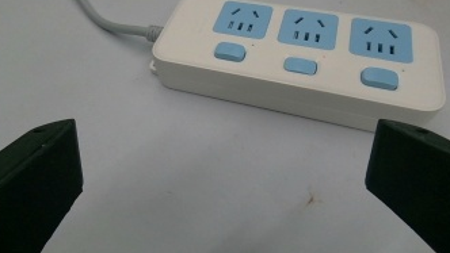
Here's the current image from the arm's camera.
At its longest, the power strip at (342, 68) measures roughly 7 inches.
